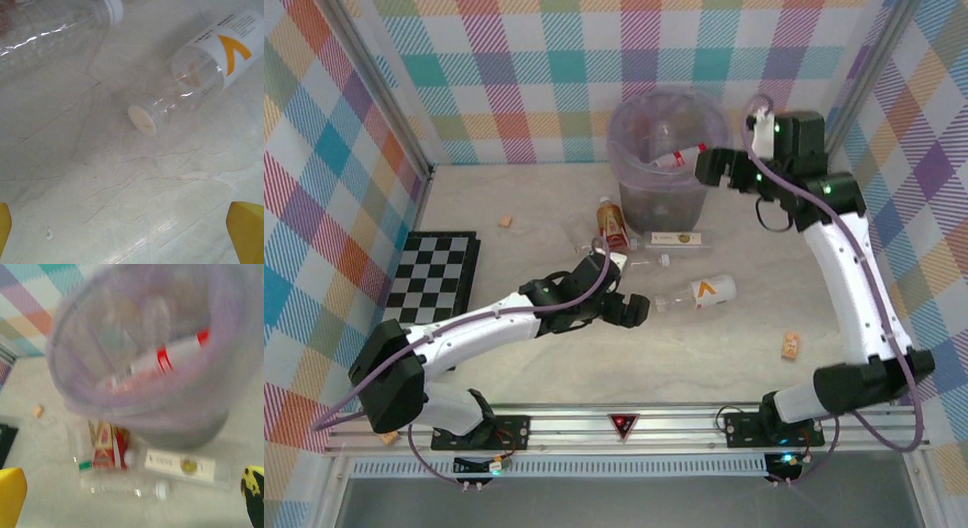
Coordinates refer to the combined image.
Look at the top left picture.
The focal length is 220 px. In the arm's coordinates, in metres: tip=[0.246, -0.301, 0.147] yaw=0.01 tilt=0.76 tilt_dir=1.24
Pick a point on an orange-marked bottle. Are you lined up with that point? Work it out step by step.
Orange-marked bottle: pixel (202, 66)
Going straight down, the gripper lands at: (78, 200)
Offset right in the picture ≈ 0.109 m
Offset up in the picture ≈ 0.127 m
Picture right, in the arm's axes = (cos(yaw), sin(yaw)) = (cos(0.01), sin(0.01)) = (1.000, 0.010)
Picture up, in the arm's axes = (-sin(yaw), cos(yaw)) = (-0.010, 1.000)
Move = offset right · picture right + offset up · picture up = 0.109 · (1.000, 0.010) + 0.127 · (-0.010, 1.000) = (0.108, 0.128) m
Target = tip + move = (0.246, -0.301) + (0.108, 0.128) = (0.354, -0.173) m
Length of the move = √(0.108² + 0.128²) = 0.167 m
Lined up (within 0.02 m)? 0.167 ≥ 0.02, so no
